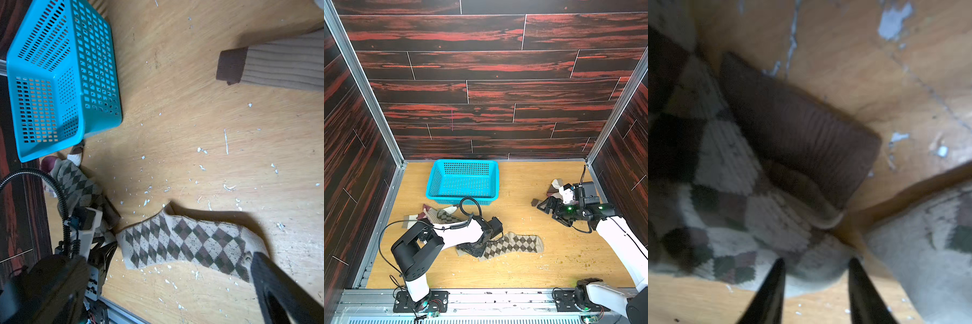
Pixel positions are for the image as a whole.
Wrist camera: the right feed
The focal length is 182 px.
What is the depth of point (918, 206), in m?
0.066
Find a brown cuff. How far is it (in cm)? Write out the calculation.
Position in the image: (799, 132)
Edge pixels: (731, 110), (859, 186)
Size in the image = sqrt((859 - 731)^2 + (186 - 110)^2) = 149 px
Real size: about 5.9 cm
Depth = focal length * real size / size in the image = 182 * 5.9 / 149 = 7.2 cm
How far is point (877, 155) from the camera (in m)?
0.065
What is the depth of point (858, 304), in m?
0.073
